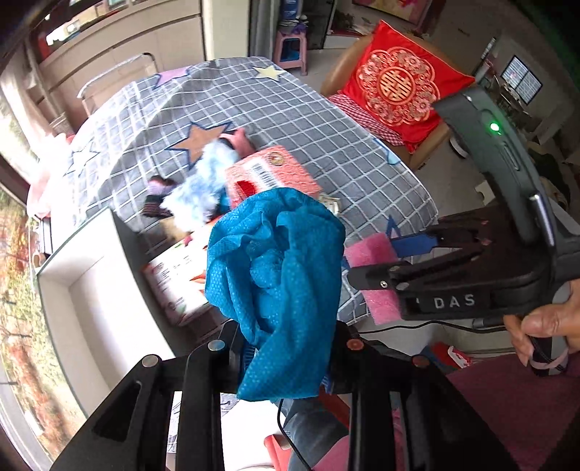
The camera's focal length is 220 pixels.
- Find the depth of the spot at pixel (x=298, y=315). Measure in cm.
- Around 7.3 cm.
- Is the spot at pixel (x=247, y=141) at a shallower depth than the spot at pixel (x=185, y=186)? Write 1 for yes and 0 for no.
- 0
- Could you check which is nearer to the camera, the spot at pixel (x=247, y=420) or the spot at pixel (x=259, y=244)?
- the spot at pixel (x=259, y=244)
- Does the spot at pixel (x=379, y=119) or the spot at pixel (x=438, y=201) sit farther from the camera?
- The spot at pixel (x=438, y=201) is the more distant one.
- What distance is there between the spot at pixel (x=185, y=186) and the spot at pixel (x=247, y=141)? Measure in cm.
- About 17.8 cm apart.
